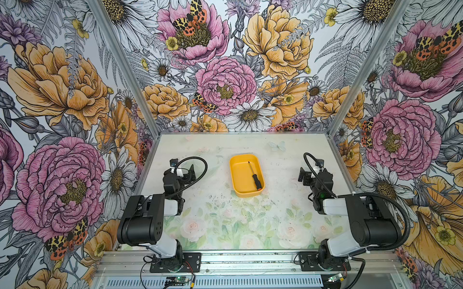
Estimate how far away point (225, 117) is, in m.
1.181
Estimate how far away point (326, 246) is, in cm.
66.8
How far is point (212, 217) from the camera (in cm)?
87.8
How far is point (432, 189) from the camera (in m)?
0.635
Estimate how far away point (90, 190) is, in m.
0.709
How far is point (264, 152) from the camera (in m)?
1.140
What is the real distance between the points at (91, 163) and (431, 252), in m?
1.285
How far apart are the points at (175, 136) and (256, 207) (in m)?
0.713
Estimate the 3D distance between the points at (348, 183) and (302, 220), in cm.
37.2
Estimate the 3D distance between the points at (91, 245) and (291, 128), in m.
1.215
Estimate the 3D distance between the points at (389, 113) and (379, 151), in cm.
17.5
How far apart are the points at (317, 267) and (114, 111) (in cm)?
111.2
